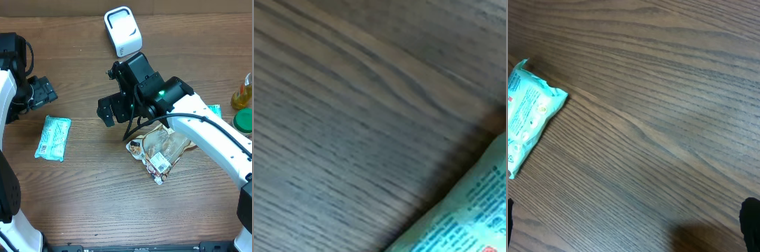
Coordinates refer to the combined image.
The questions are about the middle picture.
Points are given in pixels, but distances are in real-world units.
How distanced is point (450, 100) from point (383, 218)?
0.199 ft

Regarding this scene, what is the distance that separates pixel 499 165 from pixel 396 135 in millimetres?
47

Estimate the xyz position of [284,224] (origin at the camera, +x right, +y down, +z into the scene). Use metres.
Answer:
(-0.040, 0.043, 0.221)

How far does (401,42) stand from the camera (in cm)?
18.5

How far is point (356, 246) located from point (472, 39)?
105mm

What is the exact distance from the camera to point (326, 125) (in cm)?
20.2

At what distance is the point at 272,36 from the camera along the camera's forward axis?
0.193 meters

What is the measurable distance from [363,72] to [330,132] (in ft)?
0.096

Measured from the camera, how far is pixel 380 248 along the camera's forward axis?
0.714 ft

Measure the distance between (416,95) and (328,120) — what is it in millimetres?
37

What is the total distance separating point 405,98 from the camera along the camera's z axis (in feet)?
0.630

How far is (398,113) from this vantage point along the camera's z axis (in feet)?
0.638

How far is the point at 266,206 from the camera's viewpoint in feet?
0.721

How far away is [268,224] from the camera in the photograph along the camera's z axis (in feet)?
0.731

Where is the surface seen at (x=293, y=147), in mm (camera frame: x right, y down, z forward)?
(-34, 9, 208)

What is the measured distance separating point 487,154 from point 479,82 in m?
0.029

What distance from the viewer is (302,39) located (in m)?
0.192

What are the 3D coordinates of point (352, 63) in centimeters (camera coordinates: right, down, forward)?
(-1.0, -2.4, 19.1)
